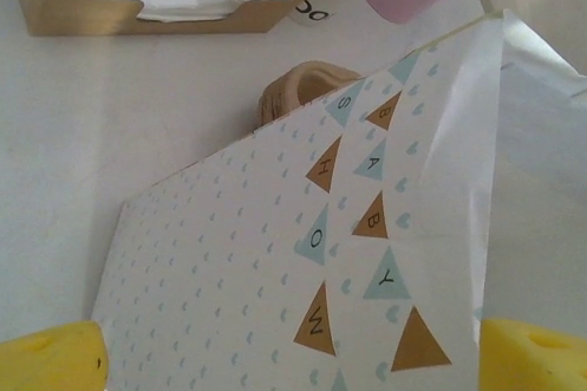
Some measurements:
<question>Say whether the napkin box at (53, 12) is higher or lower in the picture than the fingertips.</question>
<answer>higher</answer>
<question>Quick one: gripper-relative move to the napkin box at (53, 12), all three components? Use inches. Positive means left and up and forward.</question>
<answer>[+5.7, +1.4, +9.1]</answer>
